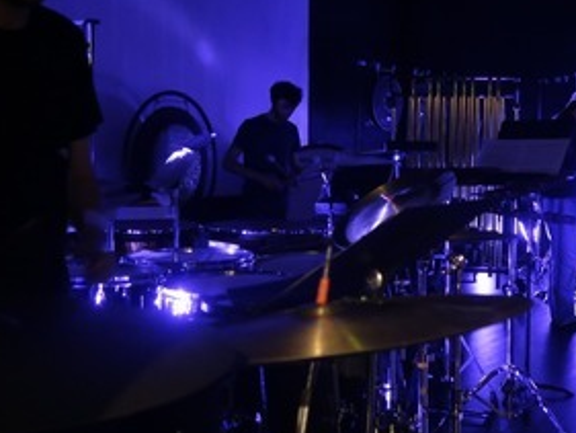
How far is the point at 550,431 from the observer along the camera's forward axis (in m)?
5.01

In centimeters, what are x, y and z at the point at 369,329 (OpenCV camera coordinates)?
(15, 20, 181)

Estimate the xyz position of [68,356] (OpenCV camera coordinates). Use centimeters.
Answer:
(-29, 18, 138)

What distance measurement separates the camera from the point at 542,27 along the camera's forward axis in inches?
427

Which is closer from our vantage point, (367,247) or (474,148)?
(367,247)

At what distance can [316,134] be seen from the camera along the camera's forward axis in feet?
30.7

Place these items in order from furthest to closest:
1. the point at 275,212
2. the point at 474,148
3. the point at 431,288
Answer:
the point at 474,148, the point at 275,212, the point at 431,288

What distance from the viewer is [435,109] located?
10.5 m

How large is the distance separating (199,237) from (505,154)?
1754mm

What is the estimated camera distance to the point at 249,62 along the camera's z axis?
8.21 metres

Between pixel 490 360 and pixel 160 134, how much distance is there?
2.72m

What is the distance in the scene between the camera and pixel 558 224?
7.10 metres

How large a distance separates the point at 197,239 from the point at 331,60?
201 inches

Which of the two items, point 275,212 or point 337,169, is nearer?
point 337,169

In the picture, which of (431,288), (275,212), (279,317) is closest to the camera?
(279,317)

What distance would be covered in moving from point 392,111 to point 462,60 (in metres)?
1.39

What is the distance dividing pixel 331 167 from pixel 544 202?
6.44 feet

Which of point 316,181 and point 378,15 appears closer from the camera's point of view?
point 316,181

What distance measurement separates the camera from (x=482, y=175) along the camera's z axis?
5061 mm

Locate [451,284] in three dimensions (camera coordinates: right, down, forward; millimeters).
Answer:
(673, 279, 4037)

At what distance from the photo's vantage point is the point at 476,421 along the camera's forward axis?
5.16 metres

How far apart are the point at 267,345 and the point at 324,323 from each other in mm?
146

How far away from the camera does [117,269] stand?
131 inches
